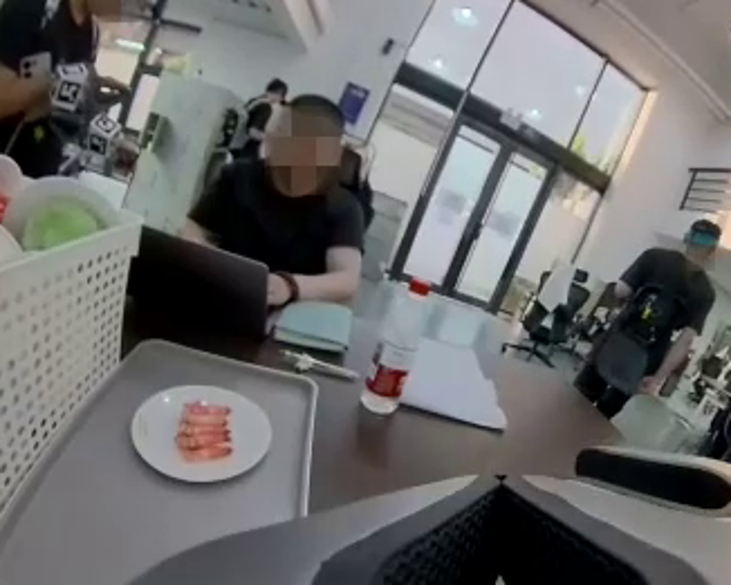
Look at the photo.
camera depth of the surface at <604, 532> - 2.2 in
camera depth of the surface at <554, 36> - 137.5 in
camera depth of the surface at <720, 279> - 133.0 in
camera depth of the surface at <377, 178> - 162.6 in
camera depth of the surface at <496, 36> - 140.7 in
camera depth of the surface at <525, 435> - 22.0 in
